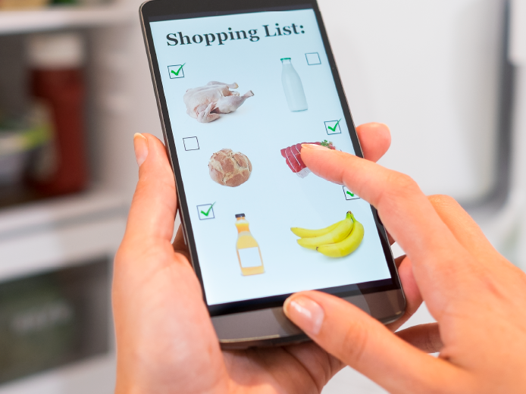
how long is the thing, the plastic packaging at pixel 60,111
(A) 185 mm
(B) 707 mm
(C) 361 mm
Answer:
(A)
